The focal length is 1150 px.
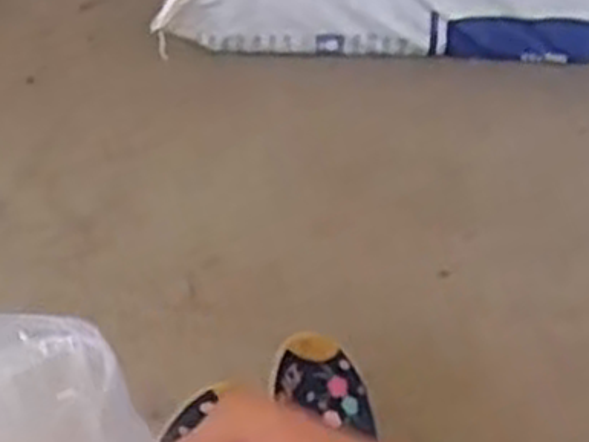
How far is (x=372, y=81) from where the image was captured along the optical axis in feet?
5.413

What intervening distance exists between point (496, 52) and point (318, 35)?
0.875ft

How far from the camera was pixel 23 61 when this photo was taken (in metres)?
1.608

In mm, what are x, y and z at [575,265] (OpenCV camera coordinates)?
(318, 50, 1283)

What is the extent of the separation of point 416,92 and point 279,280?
445 mm

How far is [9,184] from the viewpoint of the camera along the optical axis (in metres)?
1.396

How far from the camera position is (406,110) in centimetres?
159.1

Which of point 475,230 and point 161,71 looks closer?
point 475,230

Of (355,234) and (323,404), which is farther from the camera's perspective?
(355,234)

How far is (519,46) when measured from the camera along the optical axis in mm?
1682

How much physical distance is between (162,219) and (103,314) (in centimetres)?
20.4

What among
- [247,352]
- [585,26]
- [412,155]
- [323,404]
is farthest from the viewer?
[585,26]

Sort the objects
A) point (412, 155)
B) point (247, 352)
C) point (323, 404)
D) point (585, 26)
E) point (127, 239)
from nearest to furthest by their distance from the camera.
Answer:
point (323, 404), point (247, 352), point (127, 239), point (412, 155), point (585, 26)

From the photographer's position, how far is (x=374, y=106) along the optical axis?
1607 mm

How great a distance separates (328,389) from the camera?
0.961 metres

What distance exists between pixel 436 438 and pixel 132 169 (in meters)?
0.530

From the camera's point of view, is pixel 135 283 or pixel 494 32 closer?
pixel 135 283

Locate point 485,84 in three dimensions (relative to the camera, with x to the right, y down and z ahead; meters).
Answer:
(0.277, -0.197, 1.658)

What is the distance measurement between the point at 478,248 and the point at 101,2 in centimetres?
77.7

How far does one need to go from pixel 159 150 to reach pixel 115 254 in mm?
228

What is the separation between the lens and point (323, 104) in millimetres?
1604

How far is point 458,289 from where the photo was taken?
130.2 cm

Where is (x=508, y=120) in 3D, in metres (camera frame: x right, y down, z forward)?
(0.294, -0.139, 1.570)
